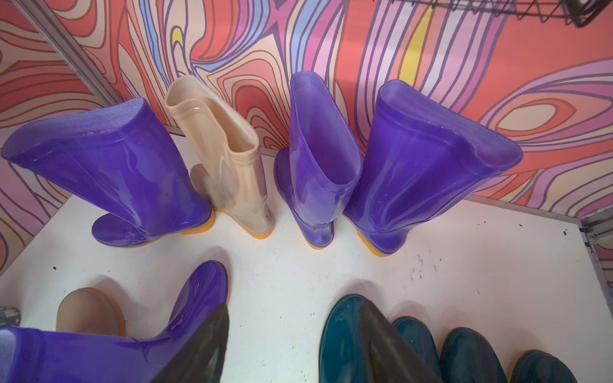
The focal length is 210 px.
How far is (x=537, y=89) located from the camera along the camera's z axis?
320 mm

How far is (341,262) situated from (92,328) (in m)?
0.423

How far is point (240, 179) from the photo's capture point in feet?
0.873

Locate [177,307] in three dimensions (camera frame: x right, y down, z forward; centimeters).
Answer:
(-19.5, 17.9, 35.4)

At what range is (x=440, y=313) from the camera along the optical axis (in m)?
0.374

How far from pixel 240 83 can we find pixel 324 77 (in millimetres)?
189

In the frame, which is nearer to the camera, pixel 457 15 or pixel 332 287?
pixel 457 15

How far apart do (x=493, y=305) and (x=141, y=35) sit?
839 mm

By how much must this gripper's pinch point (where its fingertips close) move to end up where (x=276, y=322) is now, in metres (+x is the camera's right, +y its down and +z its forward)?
(-0.034, 0.165, 0.283)

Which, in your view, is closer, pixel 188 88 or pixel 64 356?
pixel 64 356

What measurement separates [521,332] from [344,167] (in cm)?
43.2

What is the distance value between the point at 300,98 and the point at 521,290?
0.501m

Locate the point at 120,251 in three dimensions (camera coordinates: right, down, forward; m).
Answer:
(-0.370, 0.120, 0.453)

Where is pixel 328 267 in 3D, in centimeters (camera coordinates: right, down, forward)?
(6.4, 13.9, 42.0)

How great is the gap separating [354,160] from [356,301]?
243 millimetres

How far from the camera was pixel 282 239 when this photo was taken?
451mm

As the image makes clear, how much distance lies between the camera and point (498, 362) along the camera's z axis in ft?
0.998

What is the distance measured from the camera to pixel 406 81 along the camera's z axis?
1.215 feet

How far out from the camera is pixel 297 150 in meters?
0.247

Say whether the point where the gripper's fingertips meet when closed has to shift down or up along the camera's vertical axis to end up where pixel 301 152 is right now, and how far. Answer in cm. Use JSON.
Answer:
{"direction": "up", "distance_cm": 9.0}

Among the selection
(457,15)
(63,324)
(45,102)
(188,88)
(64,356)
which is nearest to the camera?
(64,356)

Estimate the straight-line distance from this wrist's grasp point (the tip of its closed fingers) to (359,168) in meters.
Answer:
0.140

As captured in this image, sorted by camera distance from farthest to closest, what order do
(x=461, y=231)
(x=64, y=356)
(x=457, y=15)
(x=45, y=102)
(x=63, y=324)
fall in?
(x=45, y=102) → (x=461, y=231) → (x=63, y=324) → (x=457, y=15) → (x=64, y=356)

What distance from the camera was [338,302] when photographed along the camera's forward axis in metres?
0.365

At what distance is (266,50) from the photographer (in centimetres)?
40.2

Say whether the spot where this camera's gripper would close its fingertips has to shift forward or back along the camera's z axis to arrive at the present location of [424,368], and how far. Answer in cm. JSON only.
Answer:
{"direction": "back", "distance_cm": 3.6}

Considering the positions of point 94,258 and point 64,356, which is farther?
point 94,258
